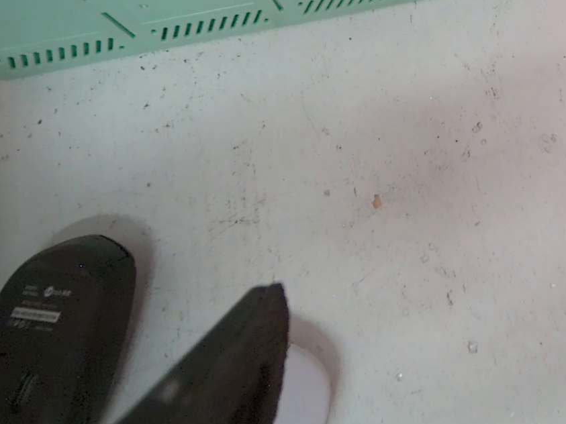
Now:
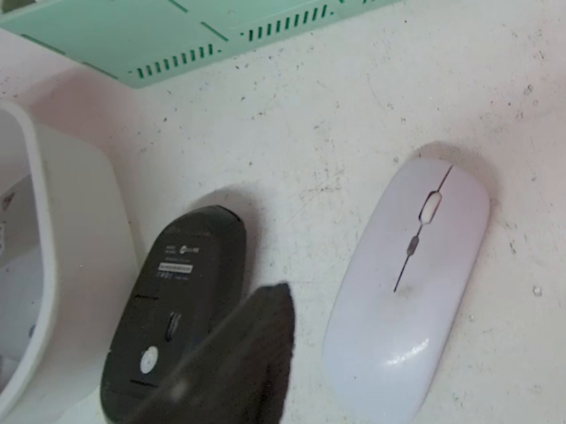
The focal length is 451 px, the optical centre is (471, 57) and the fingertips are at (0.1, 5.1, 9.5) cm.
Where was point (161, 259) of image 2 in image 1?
[16, 302]
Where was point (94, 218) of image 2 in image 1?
out of view
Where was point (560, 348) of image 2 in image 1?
[493, 410]
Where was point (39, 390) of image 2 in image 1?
out of view
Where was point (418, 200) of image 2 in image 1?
[349, 241]
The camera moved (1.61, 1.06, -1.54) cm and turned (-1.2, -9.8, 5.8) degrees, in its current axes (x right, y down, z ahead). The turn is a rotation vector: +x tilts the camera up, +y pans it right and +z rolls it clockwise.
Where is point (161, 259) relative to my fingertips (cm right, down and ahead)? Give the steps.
In image 1: (16, 302)
Lens distortion: small
Corrected for the turn = (16, 302) rotated by (1.2, 9.8, -5.8) degrees = (175, 294)
Disparity in y = 294 - 259 = 35 px
Pixels from centre = 294 - 57 = 237 px
Depth = (focal length × move down - pixels from centre × move ahead) / disparity = (451 × 1.06 - 237 × (-1.54)) / 35 = (478.06 - (-364.98)) / 35 = 843.04 / 35 = 24.1 cm
Right of the camera ≈ -16.6 cm
Down from the camera ≈ 10.1 cm
Offset = (right, down, depth) - fingertips = (-16.6, 10.1, 24.1) - (0.1, 5.1, 9.5) = (-16.7, 5.0, 14.6) cm
Between the fingers? no
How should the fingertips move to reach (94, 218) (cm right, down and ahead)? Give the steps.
In image 1: out of view, so can't triangulate
Depth by eye ≈ 25.4 cm
Right of the camera ≈ -21.3 cm
Down from the camera ≈ 8.5 cm
Offset = (right, down, depth) - fingertips = (-21.3, 8.5, 25.4) - (0.1, 5.1, 9.5) = (-21.4, 3.4, 15.9) cm
Between the fingers? no
